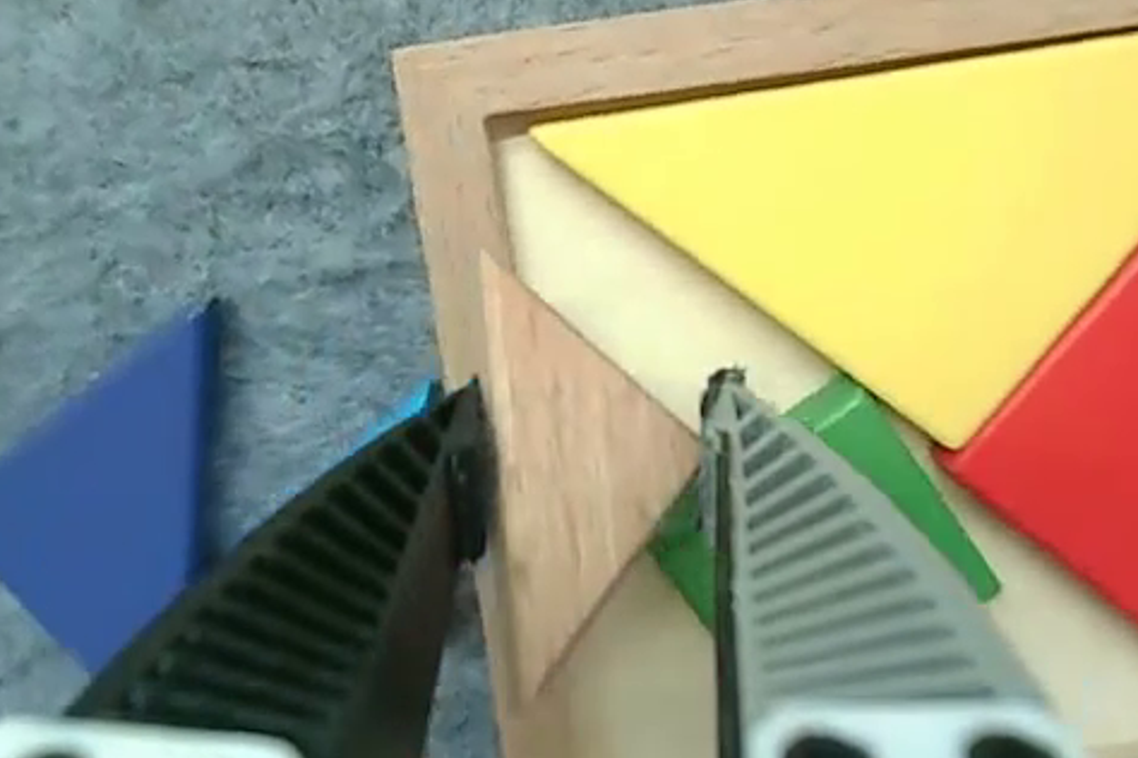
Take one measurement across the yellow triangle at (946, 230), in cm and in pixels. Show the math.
Real size: about 4.7 cm
Edge pixels: (920, 65), (977, 427)
Size in the image = sqrt((977 - 920)^2 + (427 - 65)^2) = 366 px
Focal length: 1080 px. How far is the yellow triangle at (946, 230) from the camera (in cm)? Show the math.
Depth = focal length * real size / size in the image = 1080 * 4.7 / 366 = 13.9 cm
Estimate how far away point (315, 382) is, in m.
0.151
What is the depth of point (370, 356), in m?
0.150
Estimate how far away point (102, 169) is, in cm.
14.6
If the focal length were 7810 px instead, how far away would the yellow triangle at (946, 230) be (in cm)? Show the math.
Depth = focal length * real size / size in the image = 7810 * 4.7 / 366 = 100.3 cm
